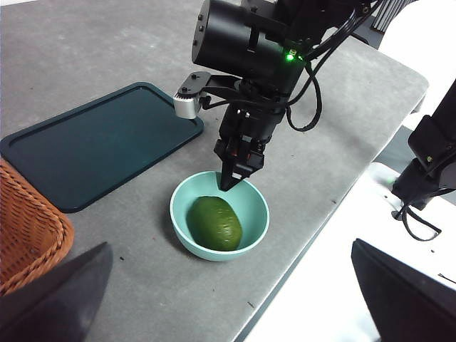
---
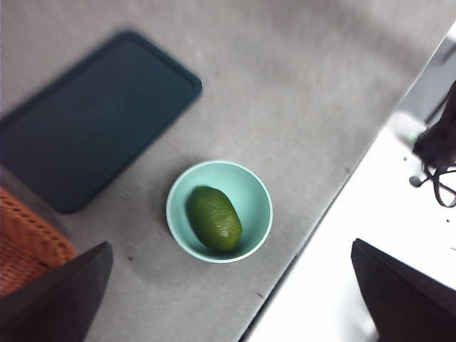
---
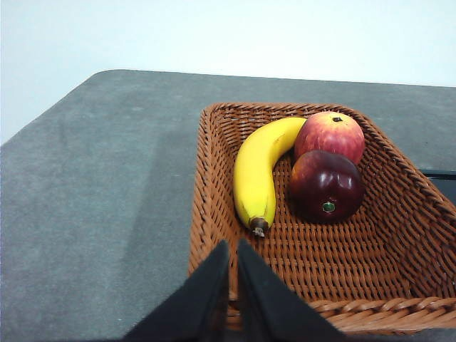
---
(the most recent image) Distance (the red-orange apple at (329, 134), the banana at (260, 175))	8 centimeters
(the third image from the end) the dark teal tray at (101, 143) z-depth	48 centimeters
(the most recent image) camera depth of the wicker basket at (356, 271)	26 centimeters
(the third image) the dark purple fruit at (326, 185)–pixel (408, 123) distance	35 centimeters
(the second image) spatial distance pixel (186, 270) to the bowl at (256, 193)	12 centimeters
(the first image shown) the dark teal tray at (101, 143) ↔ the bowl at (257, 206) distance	25 centimeters
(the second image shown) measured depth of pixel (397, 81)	56 centimeters
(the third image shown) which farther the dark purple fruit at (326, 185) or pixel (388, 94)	Pixel (388, 94)
